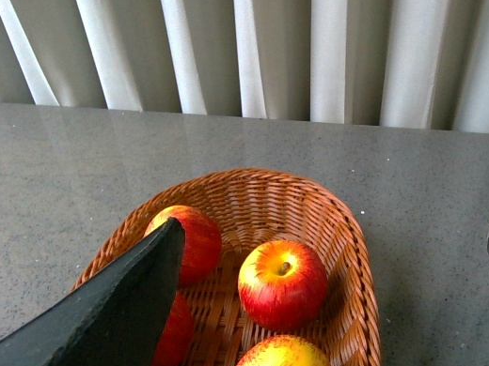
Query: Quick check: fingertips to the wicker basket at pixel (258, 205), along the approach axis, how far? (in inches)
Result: 11 in
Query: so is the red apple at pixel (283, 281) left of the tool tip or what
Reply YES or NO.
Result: YES
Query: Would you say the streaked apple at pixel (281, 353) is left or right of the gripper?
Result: left
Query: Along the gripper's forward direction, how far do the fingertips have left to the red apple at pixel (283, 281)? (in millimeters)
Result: 122 mm
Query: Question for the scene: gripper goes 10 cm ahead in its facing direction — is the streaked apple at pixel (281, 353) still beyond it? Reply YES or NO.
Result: NO
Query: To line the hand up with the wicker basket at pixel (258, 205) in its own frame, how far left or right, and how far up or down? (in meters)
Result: 0.06 m left, 0.20 m down
